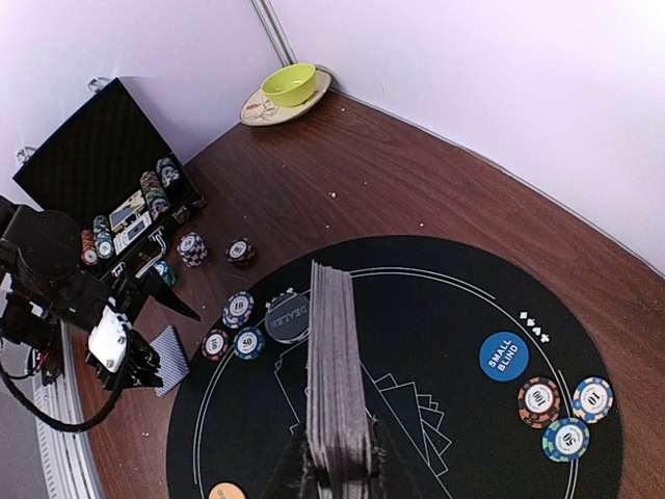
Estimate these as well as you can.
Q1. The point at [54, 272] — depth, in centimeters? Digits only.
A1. 20.9

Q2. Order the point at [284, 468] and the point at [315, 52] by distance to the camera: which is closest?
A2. point at [284, 468]

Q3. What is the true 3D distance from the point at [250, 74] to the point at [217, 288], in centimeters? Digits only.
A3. 51.9

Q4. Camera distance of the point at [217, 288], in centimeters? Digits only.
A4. 46.4

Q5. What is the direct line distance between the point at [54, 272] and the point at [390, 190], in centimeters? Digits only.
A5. 39.5

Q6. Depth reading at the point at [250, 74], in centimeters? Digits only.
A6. 72.2

